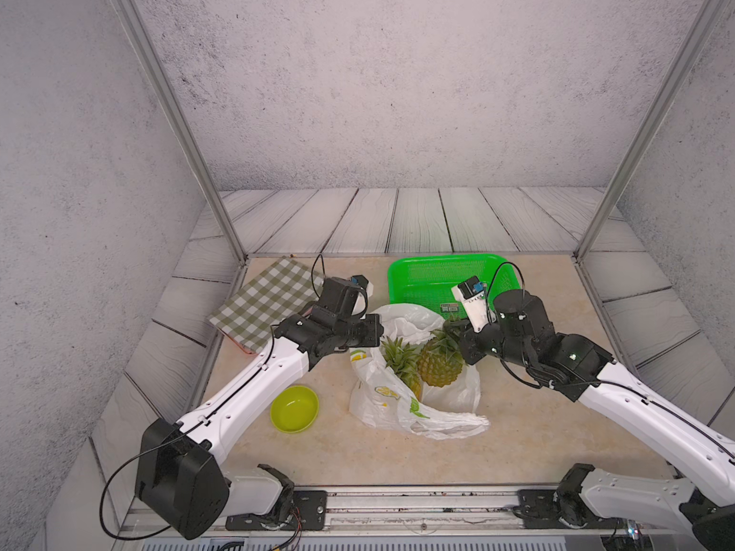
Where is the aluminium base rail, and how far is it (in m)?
(539, 508), 0.745 m
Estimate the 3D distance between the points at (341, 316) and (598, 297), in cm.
94.1
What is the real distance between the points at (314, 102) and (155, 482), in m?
0.83
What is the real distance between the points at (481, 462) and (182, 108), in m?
1.11
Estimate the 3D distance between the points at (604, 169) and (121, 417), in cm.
133.3
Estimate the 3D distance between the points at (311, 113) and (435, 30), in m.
0.35
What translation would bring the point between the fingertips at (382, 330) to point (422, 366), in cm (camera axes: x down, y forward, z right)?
7.6, -2.1, 8.8
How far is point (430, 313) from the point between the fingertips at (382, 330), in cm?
13.6
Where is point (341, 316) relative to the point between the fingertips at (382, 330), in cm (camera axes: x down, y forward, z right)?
-5.0, -17.7, -6.8
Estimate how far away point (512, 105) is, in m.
0.90
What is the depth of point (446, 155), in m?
1.00
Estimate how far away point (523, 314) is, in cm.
51.7
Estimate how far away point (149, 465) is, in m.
0.42
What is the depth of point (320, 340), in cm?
56.0
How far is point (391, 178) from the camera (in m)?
1.06
